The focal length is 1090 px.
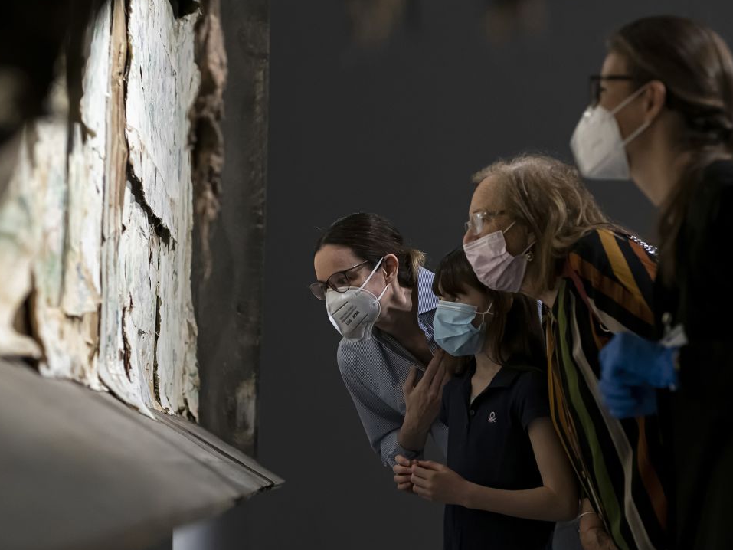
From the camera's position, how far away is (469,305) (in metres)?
2.31

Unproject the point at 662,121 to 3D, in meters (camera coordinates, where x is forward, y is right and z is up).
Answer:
(1.40, 0.37, 0.19)

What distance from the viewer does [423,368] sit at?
269 centimetres

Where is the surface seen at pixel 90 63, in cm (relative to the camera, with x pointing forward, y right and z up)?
(104, -26, 20)

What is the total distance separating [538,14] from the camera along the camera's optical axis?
45cm

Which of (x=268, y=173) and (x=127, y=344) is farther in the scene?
(x=268, y=173)

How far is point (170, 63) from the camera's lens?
1685 millimetres

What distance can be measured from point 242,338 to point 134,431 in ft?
5.39

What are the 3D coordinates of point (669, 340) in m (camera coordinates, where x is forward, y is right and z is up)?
(1.30, 0.36, -0.08)

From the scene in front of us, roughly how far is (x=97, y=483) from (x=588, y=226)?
1435 millimetres

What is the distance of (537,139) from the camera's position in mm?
6260

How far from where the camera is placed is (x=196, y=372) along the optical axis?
7.26 feet

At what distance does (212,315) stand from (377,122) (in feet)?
13.1

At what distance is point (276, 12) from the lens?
21.1ft

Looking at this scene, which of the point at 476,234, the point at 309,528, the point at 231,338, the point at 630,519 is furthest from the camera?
the point at 309,528

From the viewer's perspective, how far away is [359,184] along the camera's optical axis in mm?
6276

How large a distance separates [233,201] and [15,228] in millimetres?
1823

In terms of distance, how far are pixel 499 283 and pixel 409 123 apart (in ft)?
14.2

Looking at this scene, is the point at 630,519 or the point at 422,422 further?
the point at 422,422

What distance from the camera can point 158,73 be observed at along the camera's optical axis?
1.56 metres

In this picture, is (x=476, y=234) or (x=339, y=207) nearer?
(x=476, y=234)

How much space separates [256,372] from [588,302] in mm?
1038

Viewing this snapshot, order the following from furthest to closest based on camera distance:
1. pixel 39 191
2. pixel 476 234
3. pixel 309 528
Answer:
pixel 309 528, pixel 476 234, pixel 39 191
